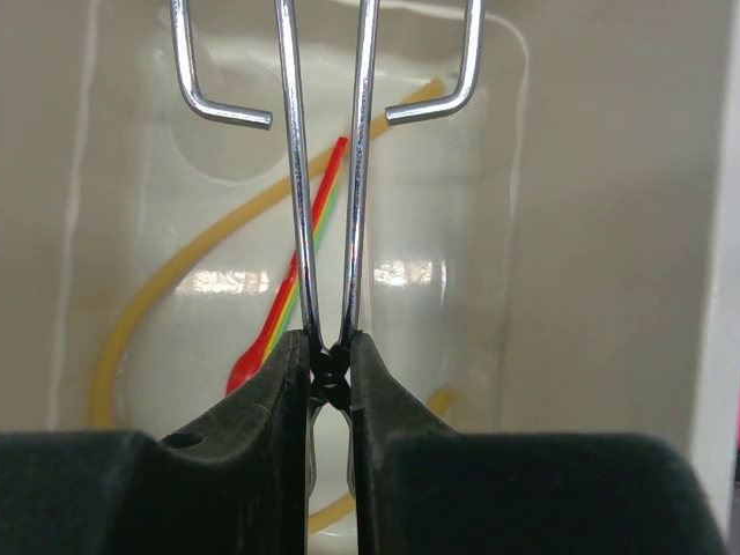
Operator: the depth at the spot at pixel [665, 224], in millimetres?
Robot: 126
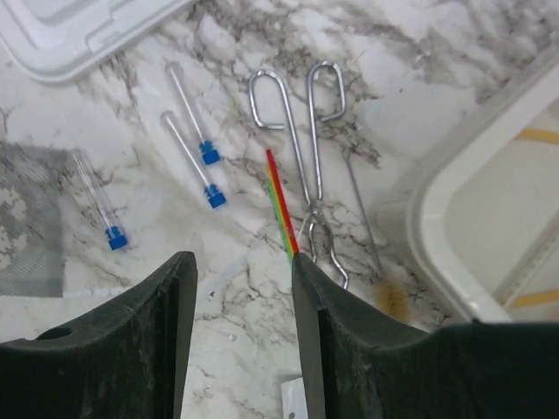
Operator: the depth at the spot at pixel [461, 202], in millimetres?
Robot: 319
